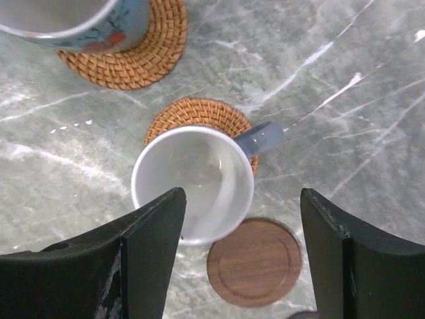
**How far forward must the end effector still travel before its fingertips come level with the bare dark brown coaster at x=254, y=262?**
1.9 cm forward.

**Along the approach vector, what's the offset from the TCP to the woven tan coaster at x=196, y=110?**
Approximately 10.7 cm.

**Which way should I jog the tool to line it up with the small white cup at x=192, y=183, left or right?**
For the small white cup at x=192, y=183, it's left.

